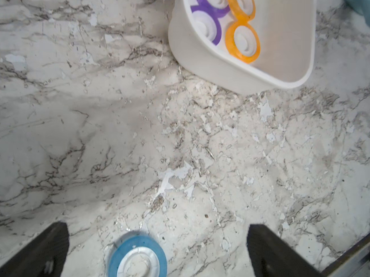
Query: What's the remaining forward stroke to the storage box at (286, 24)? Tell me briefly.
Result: Estimated 0.201 metres.
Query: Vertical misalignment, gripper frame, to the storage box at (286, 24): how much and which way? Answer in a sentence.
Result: Move 0.084 metres up.
